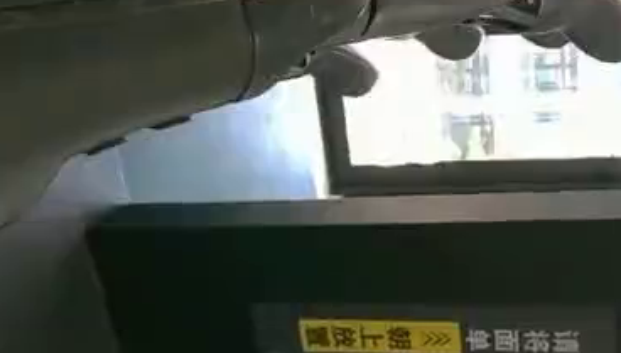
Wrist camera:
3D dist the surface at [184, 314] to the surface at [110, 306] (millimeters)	47
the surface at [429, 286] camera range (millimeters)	392
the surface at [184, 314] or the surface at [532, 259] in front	surface at [532, 259]
